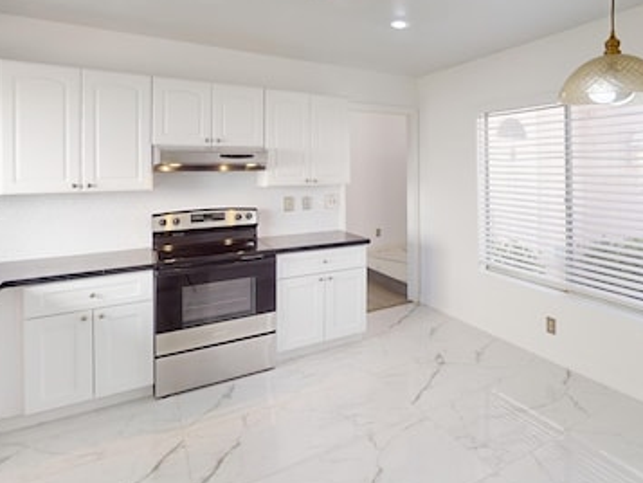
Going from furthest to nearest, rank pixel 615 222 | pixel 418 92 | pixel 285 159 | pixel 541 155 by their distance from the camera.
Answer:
1. pixel 418 92
2. pixel 285 159
3. pixel 541 155
4. pixel 615 222

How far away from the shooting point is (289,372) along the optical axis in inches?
140

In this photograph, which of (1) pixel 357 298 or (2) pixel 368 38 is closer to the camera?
(2) pixel 368 38

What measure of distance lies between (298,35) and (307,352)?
8.09ft

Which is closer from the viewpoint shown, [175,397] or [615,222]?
[615,222]

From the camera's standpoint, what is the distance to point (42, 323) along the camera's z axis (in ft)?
9.81

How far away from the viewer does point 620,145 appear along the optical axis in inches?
102

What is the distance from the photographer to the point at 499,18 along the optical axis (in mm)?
2732

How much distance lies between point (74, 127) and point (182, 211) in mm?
890

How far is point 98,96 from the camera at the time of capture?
3.24 meters

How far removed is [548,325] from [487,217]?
1137mm

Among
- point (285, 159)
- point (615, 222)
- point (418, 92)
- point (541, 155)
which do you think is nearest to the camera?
point (615, 222)

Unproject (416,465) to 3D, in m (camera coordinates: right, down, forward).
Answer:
(0.50, 1.13, 2.30)

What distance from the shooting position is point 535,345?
3.39 metres

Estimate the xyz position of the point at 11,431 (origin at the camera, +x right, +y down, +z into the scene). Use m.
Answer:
(-1.67, 1.05, 3.07)

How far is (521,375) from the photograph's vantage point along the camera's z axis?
310 cm

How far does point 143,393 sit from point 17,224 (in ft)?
4.49

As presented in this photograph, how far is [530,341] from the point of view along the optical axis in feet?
11.3

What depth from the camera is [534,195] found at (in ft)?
11.1

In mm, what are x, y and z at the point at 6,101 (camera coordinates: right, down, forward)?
(-1759, -828, 3032)

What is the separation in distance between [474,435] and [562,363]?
45.4 inches

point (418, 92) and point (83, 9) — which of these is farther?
point (418, 92)

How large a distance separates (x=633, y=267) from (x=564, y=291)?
611 millimetres
